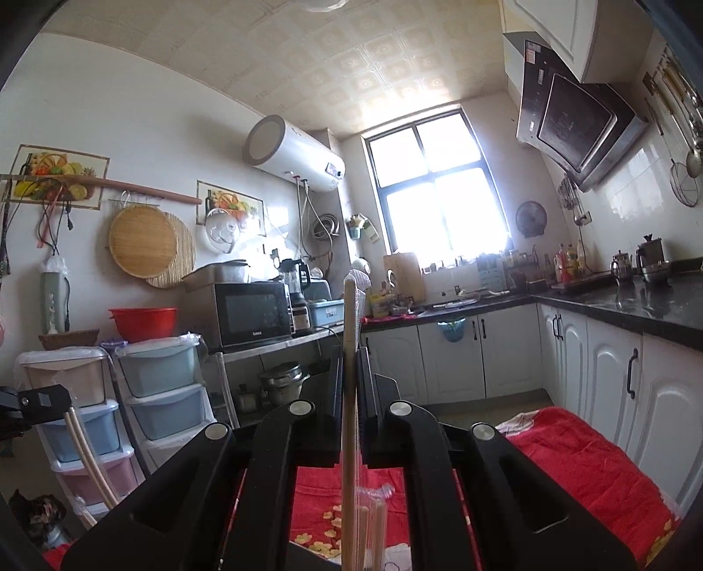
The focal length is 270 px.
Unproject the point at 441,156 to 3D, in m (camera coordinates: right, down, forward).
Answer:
(0.916, -1.318, 2.327)

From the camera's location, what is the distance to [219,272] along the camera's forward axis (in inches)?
40.83

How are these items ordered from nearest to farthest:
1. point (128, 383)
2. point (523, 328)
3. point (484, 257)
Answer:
point (128, 383), point (523, 328), point (484, 257)

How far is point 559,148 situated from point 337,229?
6.052 feet

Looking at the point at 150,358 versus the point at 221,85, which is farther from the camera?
the point at 221,85

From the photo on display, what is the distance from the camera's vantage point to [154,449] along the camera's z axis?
1.991ft

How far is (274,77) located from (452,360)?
2.499 metres

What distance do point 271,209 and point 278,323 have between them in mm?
1075

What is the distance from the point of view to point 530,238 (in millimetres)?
1835

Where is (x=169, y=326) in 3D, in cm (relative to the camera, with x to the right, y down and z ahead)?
(-66.1, 13.6, 83.0)

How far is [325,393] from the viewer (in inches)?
3.37

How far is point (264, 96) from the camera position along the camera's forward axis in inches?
69.72

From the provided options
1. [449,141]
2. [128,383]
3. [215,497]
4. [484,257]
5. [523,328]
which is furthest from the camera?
[449,141]

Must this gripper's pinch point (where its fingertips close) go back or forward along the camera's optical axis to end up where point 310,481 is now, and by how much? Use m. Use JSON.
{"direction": "forward", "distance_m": 0.262}

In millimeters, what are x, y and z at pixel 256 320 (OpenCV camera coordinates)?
(-403, 137, 1125)

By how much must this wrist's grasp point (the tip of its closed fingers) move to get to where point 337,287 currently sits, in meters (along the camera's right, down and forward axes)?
(-0.103, -0.049, 2.184)

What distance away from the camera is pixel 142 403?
621 mm

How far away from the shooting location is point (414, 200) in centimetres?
245.6

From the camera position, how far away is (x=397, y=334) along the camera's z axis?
1832 mm

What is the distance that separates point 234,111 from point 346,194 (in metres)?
1.310

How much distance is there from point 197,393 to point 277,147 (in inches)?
59.93

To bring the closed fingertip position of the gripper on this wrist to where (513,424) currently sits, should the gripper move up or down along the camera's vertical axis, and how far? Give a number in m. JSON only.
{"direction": "down", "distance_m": 0.242}

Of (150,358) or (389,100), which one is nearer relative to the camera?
(150,358)

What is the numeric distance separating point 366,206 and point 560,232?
183.6 cm

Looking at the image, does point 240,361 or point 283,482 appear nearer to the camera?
point 283,482

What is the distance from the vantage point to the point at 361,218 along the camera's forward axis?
2417mm

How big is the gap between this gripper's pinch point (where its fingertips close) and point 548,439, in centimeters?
44.1
